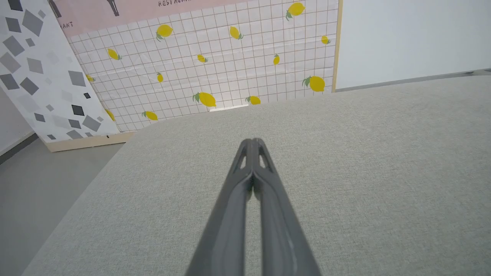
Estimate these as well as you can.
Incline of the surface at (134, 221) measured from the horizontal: 0°
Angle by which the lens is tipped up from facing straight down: 52°
